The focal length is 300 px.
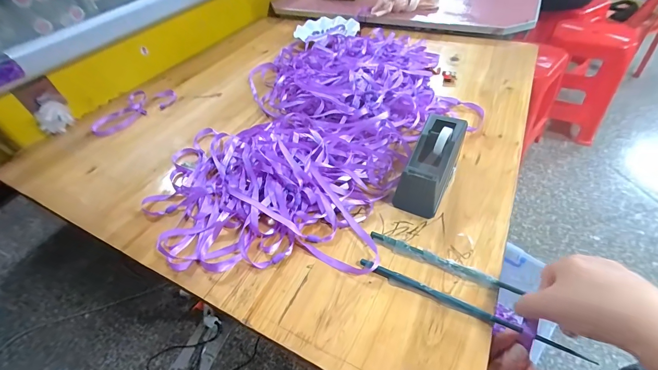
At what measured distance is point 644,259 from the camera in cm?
108.3

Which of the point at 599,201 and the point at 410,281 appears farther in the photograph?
the point at 599,201

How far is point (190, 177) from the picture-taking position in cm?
49.3

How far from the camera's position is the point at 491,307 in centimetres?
33.0

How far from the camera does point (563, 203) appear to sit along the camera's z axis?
1273 mm

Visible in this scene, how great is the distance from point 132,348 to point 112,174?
0.799m

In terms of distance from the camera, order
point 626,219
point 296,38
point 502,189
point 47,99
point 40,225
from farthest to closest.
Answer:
point 40,225 → point 626,219 → point 296,38 → point 47,99 → point 502,189

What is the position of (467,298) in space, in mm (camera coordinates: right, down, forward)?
(154, 126, 337)

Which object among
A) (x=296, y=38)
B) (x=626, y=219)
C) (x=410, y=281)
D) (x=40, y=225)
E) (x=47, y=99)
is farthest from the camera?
(x=40, y=225)

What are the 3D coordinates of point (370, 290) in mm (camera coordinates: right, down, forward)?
(48, 121, 351)

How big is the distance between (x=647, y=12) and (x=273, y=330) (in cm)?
238.9

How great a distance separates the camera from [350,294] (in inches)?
13.74

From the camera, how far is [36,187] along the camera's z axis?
0.532 metres

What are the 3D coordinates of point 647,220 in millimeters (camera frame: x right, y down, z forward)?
(1241, 139, 1183)

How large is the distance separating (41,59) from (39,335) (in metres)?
1.024

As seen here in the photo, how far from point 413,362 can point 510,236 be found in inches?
42.75

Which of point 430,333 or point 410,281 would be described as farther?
point 410,281

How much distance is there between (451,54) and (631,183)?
3.899ft

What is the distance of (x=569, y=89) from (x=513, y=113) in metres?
1.589

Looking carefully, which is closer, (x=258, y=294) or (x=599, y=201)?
(x=258, y=294)

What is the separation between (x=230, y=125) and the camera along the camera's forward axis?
64.0 cm

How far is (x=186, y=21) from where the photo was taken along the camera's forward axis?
0.848 meters

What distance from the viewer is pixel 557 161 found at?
1439 millimetres
